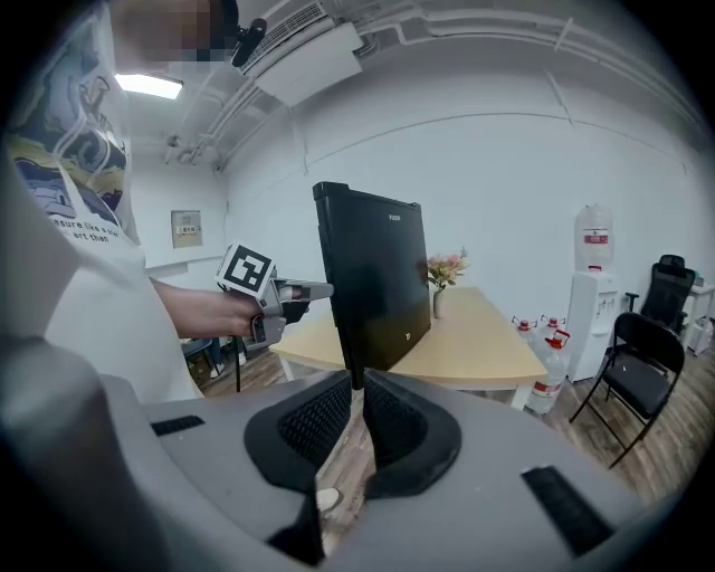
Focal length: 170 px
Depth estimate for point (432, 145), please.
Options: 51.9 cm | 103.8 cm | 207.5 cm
103.8 cm

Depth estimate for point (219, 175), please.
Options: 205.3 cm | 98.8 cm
205.3 cm

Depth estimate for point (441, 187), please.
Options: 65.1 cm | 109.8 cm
109.8 cm

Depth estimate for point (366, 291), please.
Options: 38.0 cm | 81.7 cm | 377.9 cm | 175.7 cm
38.0 cm

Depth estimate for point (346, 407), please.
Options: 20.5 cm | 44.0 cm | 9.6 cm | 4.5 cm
9.6 cm

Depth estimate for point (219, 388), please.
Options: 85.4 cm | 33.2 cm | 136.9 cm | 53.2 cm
136.9 cm

